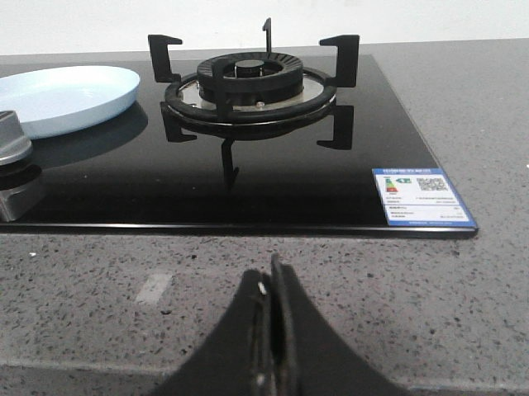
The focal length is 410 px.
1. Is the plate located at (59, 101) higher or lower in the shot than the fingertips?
higher
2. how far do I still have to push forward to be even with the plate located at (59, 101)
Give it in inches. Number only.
13.5
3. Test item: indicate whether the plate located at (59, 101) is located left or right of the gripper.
left
